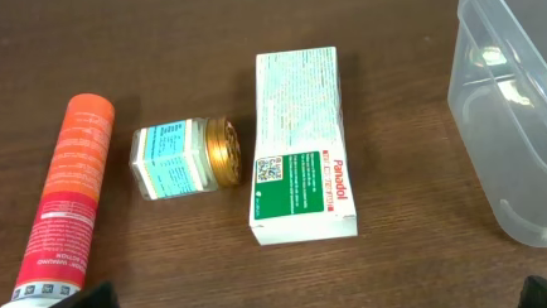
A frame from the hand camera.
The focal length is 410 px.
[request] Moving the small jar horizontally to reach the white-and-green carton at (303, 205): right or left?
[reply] right
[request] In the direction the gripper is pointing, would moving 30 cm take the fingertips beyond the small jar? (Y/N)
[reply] Y
